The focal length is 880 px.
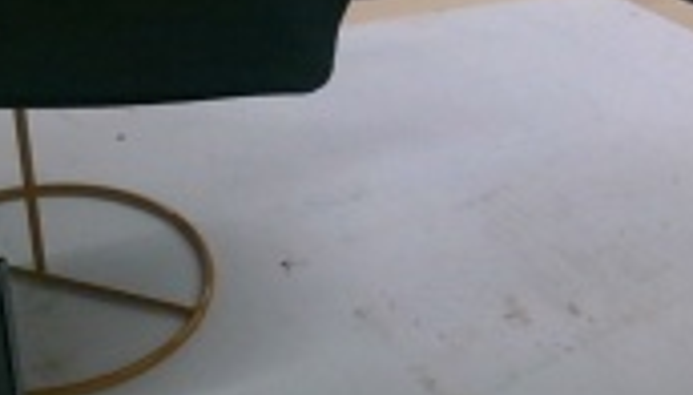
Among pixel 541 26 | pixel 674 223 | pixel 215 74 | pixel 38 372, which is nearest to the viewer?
pixel 215 74

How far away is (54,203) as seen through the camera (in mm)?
474

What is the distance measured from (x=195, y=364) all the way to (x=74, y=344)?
0.055 metres

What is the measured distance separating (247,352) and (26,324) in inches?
3.97

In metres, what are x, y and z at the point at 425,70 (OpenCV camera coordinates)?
(0.059, -0.094, 0.661)

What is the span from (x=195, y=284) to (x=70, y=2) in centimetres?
19.0

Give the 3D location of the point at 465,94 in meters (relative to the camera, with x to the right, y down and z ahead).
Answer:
(0.085, -0.073, 0.632)

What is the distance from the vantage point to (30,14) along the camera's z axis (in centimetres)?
25.8

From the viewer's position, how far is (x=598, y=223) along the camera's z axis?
50.6cm

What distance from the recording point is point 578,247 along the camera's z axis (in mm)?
483

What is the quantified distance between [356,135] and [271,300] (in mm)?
176

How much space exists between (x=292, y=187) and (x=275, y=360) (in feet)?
0.474

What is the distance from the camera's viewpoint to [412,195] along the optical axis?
51.3 centimetres

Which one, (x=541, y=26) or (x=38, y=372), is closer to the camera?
(x=38, y=372)

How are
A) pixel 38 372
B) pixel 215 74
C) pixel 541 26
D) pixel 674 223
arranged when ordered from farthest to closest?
pixel 541 26
pixel 674 223
pixel 38 372
pixel 215 74

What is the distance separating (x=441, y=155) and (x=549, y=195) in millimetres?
73

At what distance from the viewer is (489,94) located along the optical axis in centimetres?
63.6

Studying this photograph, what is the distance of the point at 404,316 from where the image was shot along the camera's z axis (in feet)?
1.383

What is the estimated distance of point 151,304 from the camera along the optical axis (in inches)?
16.16

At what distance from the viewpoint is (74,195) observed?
48.0 cm

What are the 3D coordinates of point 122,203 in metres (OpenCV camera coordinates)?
(-0.122, 0.004, 0.479)

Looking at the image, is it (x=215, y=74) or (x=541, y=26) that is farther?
(x=541, y=26)
